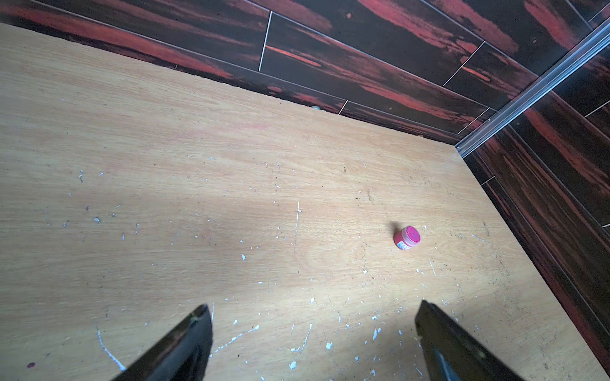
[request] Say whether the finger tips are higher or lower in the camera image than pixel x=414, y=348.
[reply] higher
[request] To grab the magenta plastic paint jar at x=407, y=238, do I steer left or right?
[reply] right
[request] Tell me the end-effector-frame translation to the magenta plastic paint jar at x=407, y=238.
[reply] 16.6 centimetres right, 14.8 centimetres down and 23.7 centimetres forward
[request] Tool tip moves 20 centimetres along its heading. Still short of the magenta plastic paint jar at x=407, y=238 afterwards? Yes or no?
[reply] yes
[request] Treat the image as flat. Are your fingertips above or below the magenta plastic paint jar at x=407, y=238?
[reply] below
